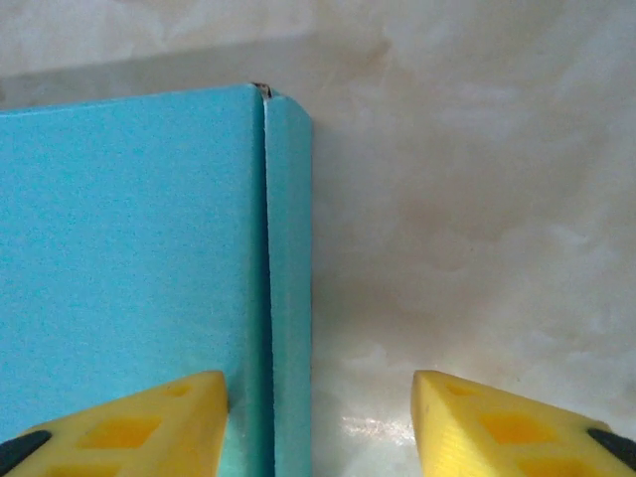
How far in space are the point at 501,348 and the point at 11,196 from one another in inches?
5.53

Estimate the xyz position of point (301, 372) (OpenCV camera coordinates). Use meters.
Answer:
(-0.005, 0.036, 0.109)

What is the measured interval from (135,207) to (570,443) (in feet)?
0.328

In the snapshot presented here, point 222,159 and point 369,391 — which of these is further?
point 369,391

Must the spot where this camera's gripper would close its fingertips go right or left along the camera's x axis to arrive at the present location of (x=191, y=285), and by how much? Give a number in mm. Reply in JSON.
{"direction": "left", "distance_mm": 31}

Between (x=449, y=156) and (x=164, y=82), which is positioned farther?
(x=164, y=82)

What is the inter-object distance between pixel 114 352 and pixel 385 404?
78 mm

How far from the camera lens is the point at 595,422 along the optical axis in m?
0.066

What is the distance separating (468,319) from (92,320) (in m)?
0.101

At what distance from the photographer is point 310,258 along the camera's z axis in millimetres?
119

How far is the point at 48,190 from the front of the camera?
10.3 cm

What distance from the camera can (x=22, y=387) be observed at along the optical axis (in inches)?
4.22

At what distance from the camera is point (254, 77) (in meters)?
0.121

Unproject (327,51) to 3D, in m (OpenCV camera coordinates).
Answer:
(0.003, -0.056, 0.114)

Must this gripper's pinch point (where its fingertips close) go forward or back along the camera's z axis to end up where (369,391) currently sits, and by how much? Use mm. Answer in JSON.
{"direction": "forward", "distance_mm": 26}

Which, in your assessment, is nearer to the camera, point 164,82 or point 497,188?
point 497,188

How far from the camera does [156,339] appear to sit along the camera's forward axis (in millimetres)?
95

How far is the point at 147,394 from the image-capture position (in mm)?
77

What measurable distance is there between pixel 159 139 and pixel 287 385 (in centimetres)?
6.7

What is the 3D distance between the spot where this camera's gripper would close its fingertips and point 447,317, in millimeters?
42

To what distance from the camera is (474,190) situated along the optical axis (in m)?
0.105

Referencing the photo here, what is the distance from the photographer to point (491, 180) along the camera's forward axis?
4.07 inches

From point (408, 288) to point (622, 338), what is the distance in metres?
0.054

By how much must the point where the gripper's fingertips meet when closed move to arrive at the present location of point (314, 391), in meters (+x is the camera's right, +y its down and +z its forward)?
(-0.002, 0.012, 0.032)

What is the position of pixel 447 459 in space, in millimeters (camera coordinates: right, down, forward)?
(24, 40, 72)
